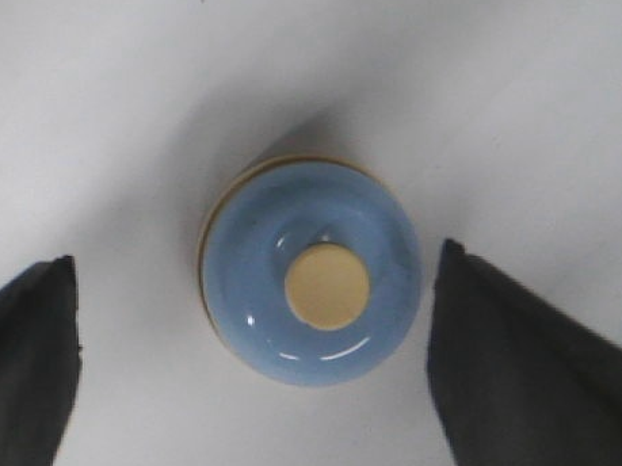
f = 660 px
Input: Is the bell @ [309, 274]'s width bigger than 1.4 inches? Write 1 for yes and 0 for no.
Output: 1
Input: So how far away from us is the bell @ [309, 274] in this picture? No need to be exact. Tell me briefly.
Output: Close to 6 inches.
